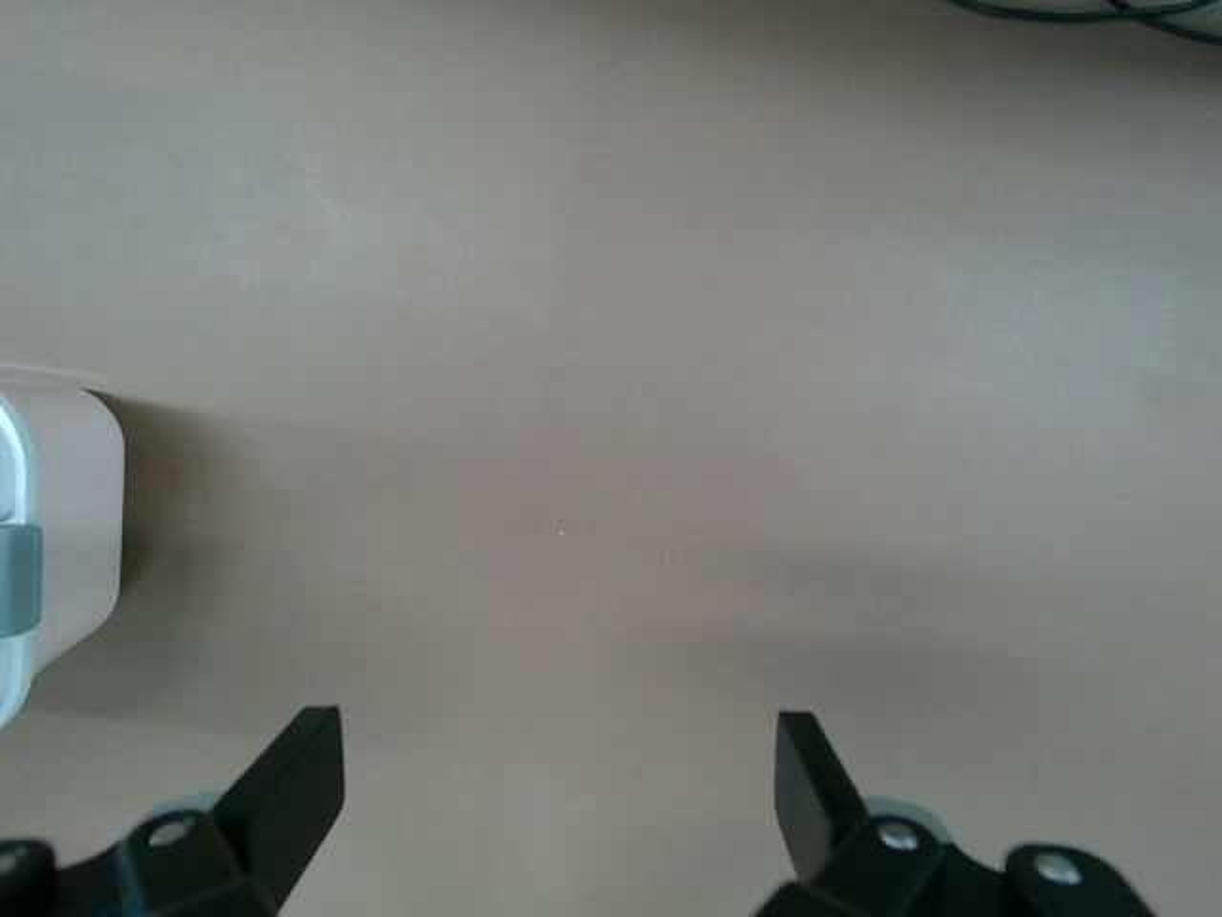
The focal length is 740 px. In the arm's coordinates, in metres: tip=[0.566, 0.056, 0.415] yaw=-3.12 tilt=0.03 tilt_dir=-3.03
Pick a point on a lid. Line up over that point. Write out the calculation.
Lid: at (20, 520)
Where the gripper would land: (581, 478)
Offset right in the image ≈ -0.323 m
Offset up in the image ≈ -0.001 m
Image right, in the arm's axes = (cos(yaw), sin(yaw)) = (cos(-3.12), sin(-3.12)) = (-1.000, -0.022)
Image up, in the arm's axes = (-sin(yaw), cos(yaw)) = (0.022, -1.000)
Move = offset right × image right + offset up × image up = -0.323 × (-1.000, -0.022) + (-0.001) × (0.022, -1.000) = (0.323, 0.008) m
Target = tip + move = (0.566, 0.056) + (0.323, 0.008) = (0.889, 0.064) m
Length of the move = √(0.323² + 0.008²) = 0.323 m
Lined up to begin with (within 0.02 m)? 0.323 ≥ 0.02, so no
